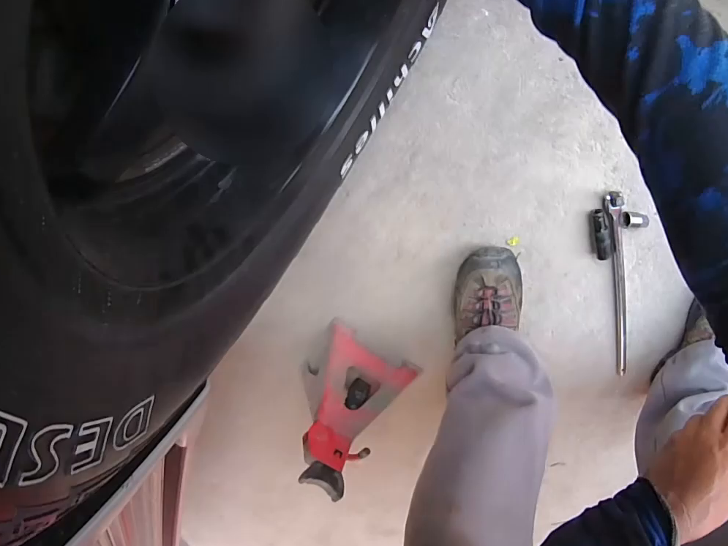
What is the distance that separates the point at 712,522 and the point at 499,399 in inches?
13.85

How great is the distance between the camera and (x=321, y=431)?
69.7 centimetres

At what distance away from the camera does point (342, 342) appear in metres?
0.795

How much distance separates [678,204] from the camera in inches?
6.27

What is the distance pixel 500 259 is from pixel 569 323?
7.31 inches

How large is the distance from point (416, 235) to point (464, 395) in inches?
10.13

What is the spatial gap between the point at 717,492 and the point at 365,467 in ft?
3.048

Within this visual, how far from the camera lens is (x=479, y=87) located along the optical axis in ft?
1.859

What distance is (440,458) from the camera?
20.14 inches

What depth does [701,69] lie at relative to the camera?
0.126 metres

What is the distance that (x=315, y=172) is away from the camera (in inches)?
17.68

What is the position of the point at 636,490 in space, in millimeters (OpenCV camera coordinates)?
(203, 163, 264)

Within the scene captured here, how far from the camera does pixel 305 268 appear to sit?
793 millimetres

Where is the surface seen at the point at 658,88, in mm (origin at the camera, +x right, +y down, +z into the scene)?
(118, -76, 143)

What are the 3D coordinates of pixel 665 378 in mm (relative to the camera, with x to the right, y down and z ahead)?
(476, 166, 584)

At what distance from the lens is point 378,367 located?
780 millimetres

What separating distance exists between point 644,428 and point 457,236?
0.434 meters
